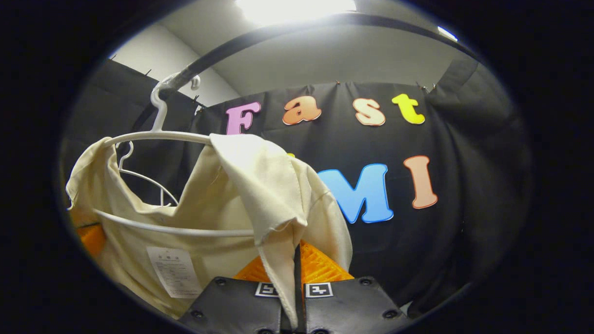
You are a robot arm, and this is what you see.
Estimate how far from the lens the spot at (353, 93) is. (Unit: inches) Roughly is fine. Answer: ~34 in
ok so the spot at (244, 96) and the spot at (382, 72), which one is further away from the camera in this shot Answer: the spot at (382, 72)
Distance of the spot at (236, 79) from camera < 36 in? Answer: no
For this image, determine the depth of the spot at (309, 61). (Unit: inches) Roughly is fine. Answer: ~71 in
